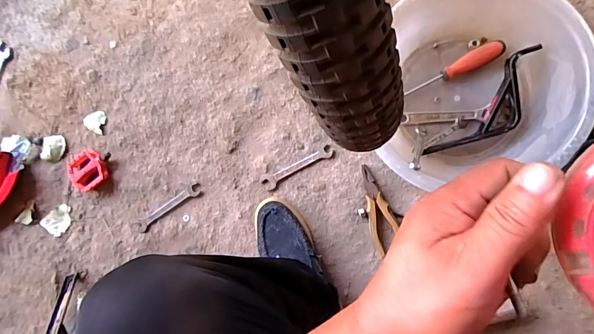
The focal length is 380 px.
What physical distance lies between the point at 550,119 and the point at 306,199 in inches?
17.03

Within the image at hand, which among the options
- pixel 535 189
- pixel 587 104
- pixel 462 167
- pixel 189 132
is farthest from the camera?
pixel 189 132

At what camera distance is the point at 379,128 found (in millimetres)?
227

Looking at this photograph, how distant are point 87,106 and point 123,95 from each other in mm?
86

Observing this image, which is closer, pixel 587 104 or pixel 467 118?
pixel 587 104

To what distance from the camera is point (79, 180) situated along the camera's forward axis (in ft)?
2.517

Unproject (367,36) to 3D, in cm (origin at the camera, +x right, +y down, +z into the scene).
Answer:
(3.0, -5.5, 16.0)

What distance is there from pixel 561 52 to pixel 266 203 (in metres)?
0.541

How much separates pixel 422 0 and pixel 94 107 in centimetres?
66.2

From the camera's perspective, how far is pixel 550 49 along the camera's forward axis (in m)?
0.598

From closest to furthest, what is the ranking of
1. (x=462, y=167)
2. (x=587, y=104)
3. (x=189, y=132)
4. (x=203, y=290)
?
(x=203, y=290) → (x=587, y=104) → (x=462, y=167) → (x=189, y=132)

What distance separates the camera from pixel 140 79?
758 millimetres

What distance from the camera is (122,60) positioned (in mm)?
760

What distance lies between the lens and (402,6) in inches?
23.69

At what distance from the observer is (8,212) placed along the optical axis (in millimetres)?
799

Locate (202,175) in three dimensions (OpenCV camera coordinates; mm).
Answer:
(-191, 17, 756)

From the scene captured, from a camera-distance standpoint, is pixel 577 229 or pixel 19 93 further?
pixel 19 93

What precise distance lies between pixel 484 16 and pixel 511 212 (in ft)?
1.939

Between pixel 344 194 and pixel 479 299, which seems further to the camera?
pixel 344 194

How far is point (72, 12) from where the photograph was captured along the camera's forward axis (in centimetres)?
77.0

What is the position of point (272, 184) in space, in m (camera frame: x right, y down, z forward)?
(-0.047, 0.033, 0.735)

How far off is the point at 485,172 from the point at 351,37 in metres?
0.112

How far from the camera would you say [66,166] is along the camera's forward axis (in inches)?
30.35
